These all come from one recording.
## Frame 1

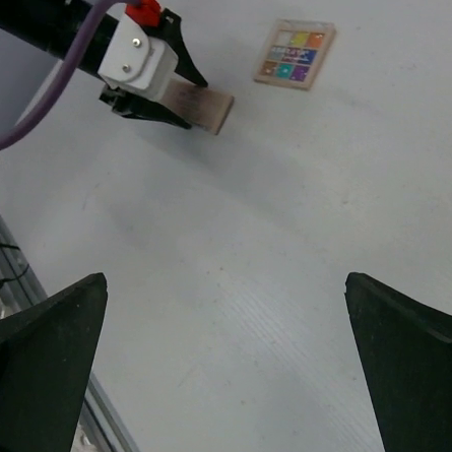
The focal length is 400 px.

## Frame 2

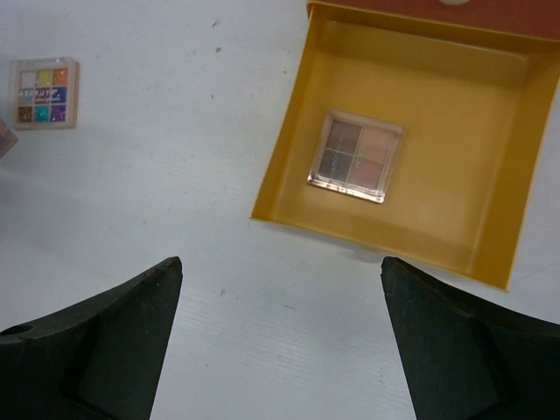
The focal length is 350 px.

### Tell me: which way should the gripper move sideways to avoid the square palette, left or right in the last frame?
Right

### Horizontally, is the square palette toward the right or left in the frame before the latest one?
Right

